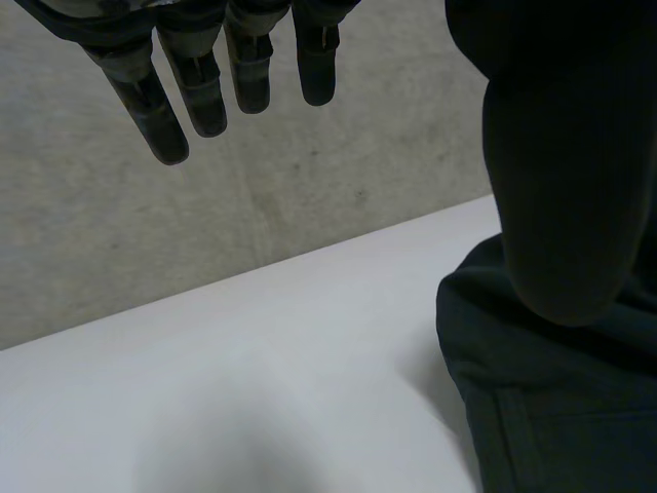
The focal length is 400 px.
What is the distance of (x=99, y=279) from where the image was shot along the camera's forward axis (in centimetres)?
59.0

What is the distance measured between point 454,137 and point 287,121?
0.359 metres

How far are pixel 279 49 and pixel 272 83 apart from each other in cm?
5.4

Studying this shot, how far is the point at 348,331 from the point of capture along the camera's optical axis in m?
0.454

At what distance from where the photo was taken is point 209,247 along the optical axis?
0.652 metres

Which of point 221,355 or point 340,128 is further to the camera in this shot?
point 340,128

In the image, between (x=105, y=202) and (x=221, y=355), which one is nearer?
(x=221, y=355)

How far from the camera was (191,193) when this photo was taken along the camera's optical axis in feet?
2.052

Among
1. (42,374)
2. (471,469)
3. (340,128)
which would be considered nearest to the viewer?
(471,469)

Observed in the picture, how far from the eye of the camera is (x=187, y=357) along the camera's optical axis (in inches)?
18.37

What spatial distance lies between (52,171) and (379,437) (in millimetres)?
537

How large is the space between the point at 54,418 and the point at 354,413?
31.1cm

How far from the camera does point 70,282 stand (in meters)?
0.575

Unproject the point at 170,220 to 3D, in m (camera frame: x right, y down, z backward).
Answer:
(-0.244, -0.046, -0.619)

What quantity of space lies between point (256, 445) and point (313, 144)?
50.2 centimetres

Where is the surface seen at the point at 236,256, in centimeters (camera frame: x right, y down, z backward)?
(-15.5, 1.1, -67.4)

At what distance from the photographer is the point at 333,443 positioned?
321mm

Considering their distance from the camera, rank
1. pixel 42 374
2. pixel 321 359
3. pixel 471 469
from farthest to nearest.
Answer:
pixel 42 374, pixel 321 359, pixel 471 469

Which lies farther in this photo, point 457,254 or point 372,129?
point 372,129

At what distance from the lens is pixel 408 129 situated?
77.3 centimetres

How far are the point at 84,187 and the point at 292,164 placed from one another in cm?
31.2

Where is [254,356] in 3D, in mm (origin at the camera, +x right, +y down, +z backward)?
(-82, 117, -440)

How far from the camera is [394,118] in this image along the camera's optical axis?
75.6 cm
